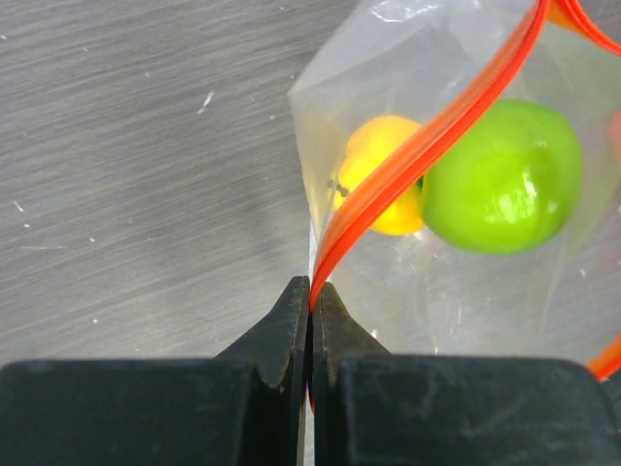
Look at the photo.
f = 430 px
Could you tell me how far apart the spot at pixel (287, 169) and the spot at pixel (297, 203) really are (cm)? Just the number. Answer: 3.2
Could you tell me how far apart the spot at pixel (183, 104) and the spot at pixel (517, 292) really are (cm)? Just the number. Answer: 37.7
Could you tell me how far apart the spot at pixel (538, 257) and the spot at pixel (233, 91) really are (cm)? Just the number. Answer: 34.7
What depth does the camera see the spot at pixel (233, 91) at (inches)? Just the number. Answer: 15.7
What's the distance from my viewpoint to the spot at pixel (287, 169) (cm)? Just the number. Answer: 40.8
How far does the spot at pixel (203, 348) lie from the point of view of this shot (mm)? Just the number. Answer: 404
